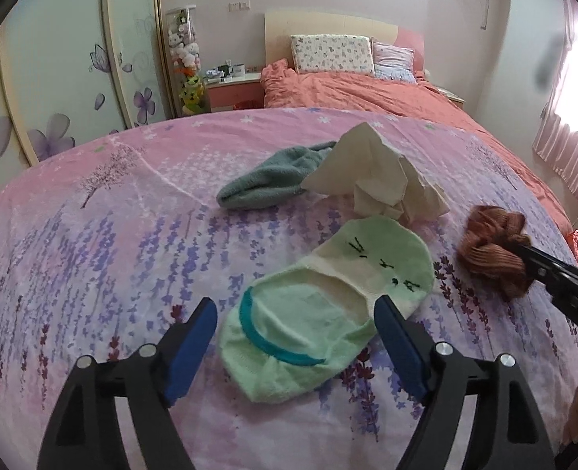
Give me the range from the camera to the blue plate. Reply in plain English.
This photo doesn't show any blue plate.
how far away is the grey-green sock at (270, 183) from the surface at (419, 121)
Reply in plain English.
It's about 32.6 cm.
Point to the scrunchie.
(493, 251)
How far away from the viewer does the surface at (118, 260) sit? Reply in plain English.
Estimated at 15.9 cm.
